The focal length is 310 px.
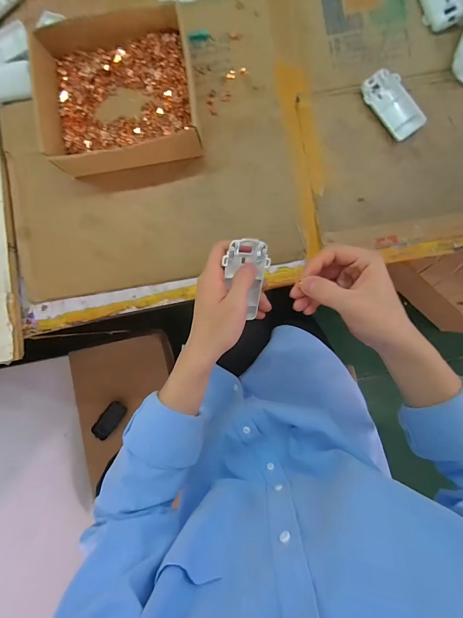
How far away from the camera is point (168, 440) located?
1.190 ft

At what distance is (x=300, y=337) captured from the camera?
0.541 metres

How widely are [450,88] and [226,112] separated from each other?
30.9cm

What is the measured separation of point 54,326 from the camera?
48.4cm

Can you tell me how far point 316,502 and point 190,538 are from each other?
132 mm

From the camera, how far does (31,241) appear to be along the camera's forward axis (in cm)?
48.4

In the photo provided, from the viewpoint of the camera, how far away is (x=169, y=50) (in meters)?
0.435

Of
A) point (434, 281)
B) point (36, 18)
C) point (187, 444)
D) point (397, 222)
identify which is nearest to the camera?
point (187, 444)

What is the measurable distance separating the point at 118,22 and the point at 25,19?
176 millimetres

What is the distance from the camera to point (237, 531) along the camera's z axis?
0.312 metres

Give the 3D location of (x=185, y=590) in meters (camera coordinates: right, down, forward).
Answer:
(-0.038, 0.236, 0.261)

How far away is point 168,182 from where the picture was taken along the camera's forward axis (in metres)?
0.468

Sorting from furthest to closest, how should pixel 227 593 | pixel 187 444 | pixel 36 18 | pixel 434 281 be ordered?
1. pixel 434 281
2. pixel 36 18
3. pixel 187 444
4. pixel 227 593

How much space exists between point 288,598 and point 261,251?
0.966ft

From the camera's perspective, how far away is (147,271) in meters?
0.480

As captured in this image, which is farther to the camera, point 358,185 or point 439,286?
point 439,286

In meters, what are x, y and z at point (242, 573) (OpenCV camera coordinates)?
(0.010, 0.224, 0.265)

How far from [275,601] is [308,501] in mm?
99

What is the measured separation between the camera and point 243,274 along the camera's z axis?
13.27 inches

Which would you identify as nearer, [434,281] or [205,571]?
[205,571]

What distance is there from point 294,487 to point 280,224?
0.340 metres

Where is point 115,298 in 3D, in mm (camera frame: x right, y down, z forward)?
(-179, -16, 480)

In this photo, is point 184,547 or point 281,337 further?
point 281,337
